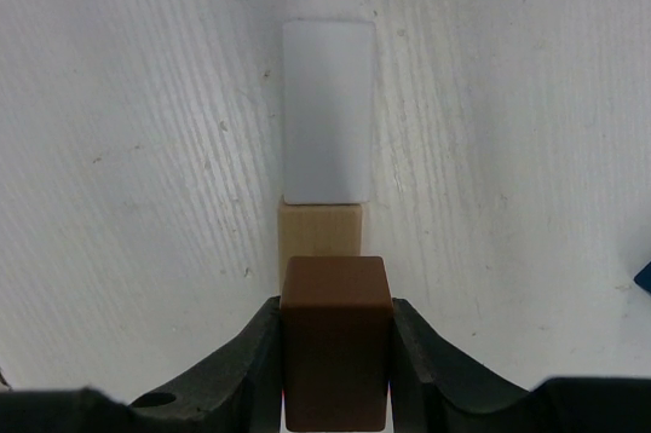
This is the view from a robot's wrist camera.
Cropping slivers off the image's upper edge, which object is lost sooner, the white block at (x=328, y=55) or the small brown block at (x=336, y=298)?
the white block
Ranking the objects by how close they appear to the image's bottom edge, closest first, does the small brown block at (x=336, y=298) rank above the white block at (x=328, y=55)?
yes
